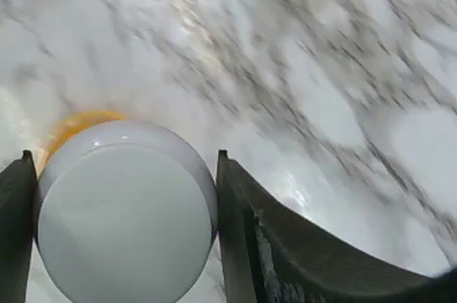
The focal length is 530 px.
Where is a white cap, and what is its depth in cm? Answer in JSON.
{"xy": [126, 192], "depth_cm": 11.6}
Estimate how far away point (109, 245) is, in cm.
11.5
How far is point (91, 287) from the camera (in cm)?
11.5
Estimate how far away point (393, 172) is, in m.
0.300
